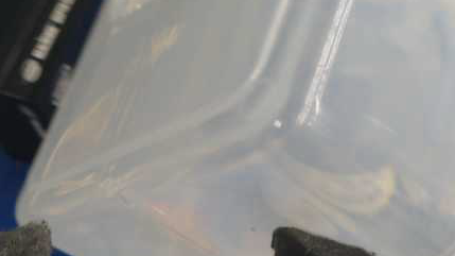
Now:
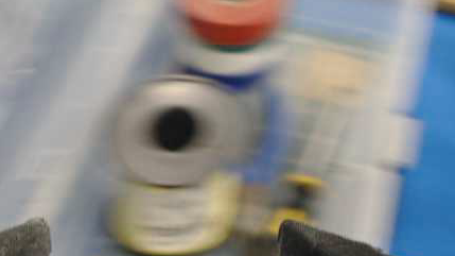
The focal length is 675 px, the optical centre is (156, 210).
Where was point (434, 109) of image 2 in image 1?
out of view
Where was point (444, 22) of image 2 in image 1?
out of view
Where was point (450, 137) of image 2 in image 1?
out of view
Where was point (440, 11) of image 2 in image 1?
out of view
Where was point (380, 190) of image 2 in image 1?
out of view
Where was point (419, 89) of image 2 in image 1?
out of view
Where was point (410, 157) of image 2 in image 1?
out of view
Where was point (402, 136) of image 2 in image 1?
out of view
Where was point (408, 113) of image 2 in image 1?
out of view
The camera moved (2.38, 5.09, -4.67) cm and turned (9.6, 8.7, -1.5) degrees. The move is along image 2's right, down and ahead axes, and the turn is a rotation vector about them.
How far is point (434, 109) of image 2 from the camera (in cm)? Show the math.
Match in image 1: out of view, so can't triangulate
Depth by eye: about 49.9 cm
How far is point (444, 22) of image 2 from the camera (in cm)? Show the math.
Match in image 1: out of view, so can't triangulate
Depth by eye: about 55.0 cm
